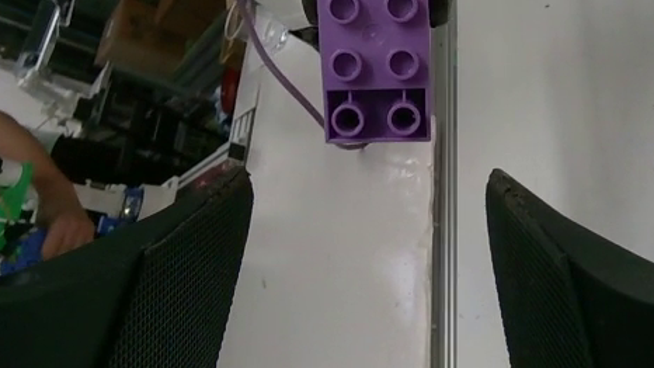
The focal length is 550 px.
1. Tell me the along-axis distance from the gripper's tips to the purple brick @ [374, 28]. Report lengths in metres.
0.039 m or so.
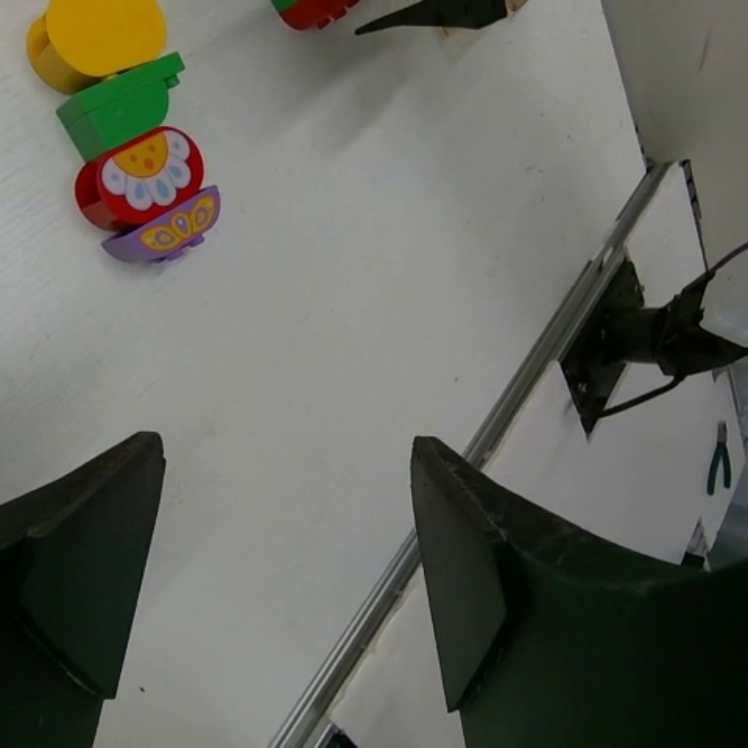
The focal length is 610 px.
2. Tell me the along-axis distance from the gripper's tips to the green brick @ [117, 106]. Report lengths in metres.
0.212 m or so.
